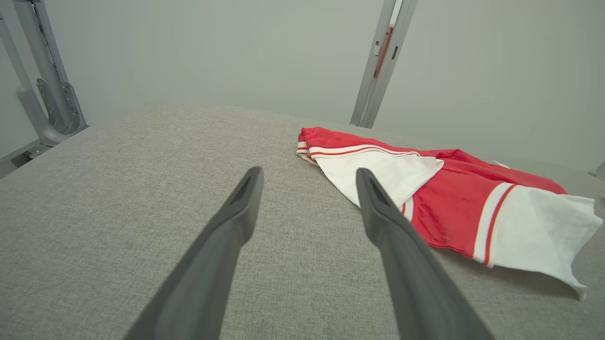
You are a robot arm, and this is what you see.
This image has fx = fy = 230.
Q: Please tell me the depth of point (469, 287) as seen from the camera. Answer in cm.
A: approximately 20.2 centimetres
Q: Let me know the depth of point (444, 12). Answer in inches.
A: approximately 23.5 inches
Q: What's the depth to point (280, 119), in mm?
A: approximately 440 millimetres
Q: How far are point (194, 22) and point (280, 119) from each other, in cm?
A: approximately 46.0 centimetres
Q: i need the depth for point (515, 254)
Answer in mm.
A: approximately 199 millimetres
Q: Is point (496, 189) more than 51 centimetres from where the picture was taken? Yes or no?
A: no
